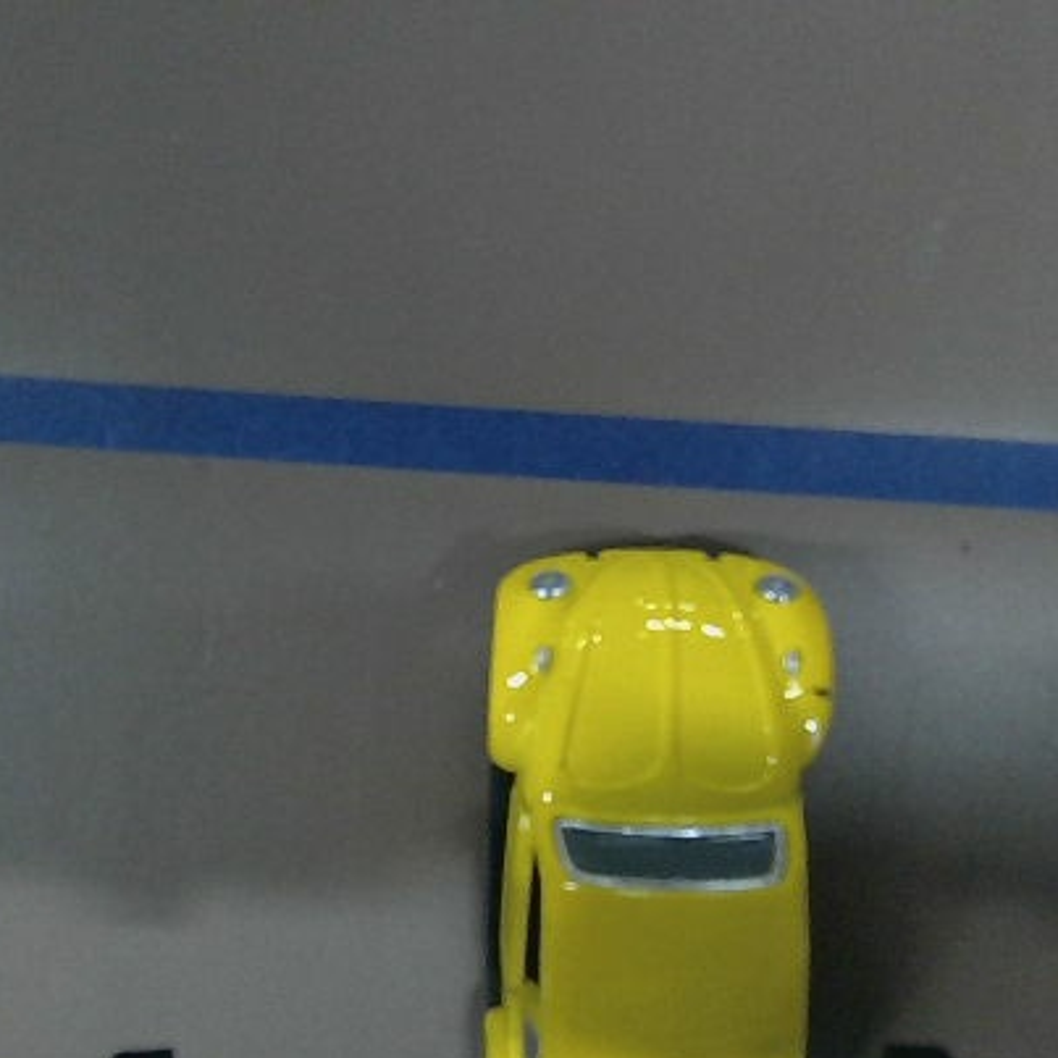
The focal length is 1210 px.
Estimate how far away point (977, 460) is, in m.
0.183
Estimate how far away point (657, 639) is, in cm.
16.6
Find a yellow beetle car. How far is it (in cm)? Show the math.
Position in the image: (662, 676)
Endpoints: (497, 893), (806, 913)
Span in pixels = √((806 − 497)² + (913 − 893)²) = 310 px
Actual span ≈ 4.4 cm
Distance = focal length × actual span / span in pixels = 1210 × 4.4 / 310 = 17.2 cm
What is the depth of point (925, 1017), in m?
0.196
